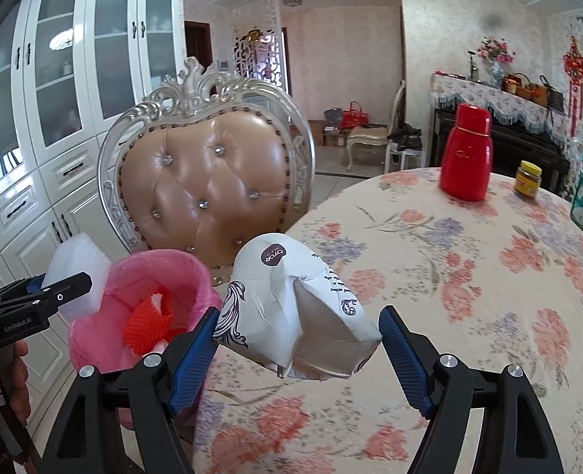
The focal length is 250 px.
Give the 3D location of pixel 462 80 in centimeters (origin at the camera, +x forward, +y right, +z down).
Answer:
(149.1, 148.7, -142.1)

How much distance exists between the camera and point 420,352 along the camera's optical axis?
0.072 meters

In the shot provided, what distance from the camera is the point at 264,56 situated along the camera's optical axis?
2.681 m

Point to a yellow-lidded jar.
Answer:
(528, 180)

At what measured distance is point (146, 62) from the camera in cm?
106.7

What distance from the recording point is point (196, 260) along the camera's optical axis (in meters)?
0.322

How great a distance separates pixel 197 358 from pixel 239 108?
564mm

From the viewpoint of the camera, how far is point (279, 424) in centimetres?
18.1

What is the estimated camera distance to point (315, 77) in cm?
340.8

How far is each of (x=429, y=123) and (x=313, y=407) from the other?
8.859ft

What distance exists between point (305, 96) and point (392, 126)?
1907 millimetres

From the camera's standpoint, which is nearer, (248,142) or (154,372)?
(154,372)

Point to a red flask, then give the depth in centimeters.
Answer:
[467,154], 45.2 centimeters

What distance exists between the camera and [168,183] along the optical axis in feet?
1.669

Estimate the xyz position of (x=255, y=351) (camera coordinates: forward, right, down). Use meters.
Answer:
(0.088, -0.014, 0.044)

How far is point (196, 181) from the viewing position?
0.517 metres

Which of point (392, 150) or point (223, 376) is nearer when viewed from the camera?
point (223, 376)

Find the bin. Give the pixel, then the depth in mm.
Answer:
[186,271], 356 mm

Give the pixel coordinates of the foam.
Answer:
(77,255)

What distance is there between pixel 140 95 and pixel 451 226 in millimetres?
1655

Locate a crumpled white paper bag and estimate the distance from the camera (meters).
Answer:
(296, 308), 0.095 meters

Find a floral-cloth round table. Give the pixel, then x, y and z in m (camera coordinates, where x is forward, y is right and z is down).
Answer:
(461, 284), at (0.298, 0.248, 0.067)

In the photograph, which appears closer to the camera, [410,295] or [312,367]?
[312,367]
